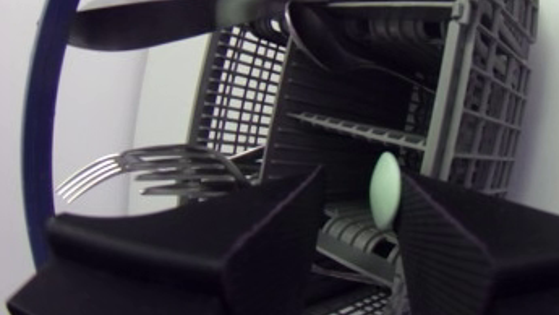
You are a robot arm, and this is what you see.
1. I'd like the distance from the camera to point [311, 192]. Round it. Write numbers in words.
Ten centimetres.
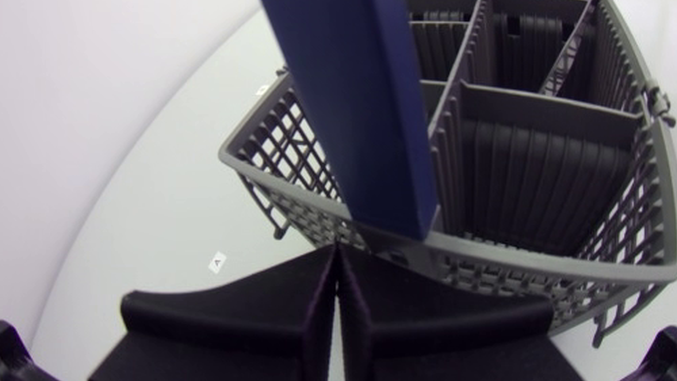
2. I'd like the distance from the camera to point [114, 76]. Round it. Write numbers in words.
Forty-two centimetres.
